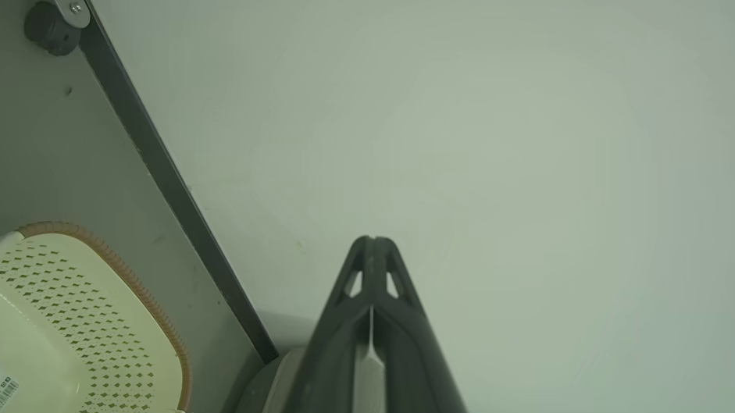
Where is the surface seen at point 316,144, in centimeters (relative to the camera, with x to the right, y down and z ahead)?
(-7.5, -9.3, 58.6)

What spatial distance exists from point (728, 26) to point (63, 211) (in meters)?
0.881

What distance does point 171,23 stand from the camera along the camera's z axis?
0.521m

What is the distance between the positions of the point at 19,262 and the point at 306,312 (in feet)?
1.575

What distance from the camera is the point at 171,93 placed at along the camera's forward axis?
0.569 metres

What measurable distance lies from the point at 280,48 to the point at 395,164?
0.226 metres

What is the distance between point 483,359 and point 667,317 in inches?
13.07

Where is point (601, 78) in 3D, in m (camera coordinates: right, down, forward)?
(0.303, -0.166, 0.495)

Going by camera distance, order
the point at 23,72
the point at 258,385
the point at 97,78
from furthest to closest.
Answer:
the point at 258,385 > the point at 97,78 > the point at 23,72

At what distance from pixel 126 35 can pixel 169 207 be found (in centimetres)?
28.2

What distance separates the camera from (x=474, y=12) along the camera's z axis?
0.482 meters

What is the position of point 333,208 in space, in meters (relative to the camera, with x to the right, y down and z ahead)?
(-0.054, 0.005, 0.636)

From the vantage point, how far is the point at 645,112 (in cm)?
50.6

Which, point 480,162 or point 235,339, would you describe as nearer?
point 480,162

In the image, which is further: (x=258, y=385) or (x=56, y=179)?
(x=258, y=385)

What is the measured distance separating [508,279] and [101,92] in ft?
2.419

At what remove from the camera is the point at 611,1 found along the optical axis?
0.453 metres

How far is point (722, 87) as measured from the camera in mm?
476

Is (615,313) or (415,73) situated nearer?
(415,73)

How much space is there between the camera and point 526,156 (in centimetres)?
55.9

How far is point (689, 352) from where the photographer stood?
665mm

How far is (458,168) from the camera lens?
0.581m

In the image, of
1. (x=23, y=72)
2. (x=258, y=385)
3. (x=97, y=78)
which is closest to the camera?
(x=23, y=72)
